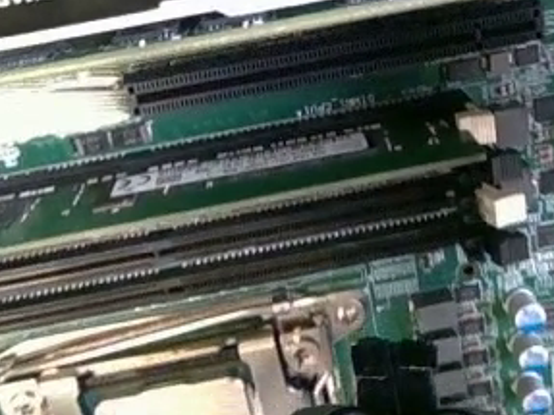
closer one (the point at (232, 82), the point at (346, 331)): The point at (232, 82)
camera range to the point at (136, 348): 19 cm
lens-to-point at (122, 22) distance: 9 cm
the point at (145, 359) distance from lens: 19 cm
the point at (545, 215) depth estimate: 19 cm
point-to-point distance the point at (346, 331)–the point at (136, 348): 5 cm
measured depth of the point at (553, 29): 17 cm
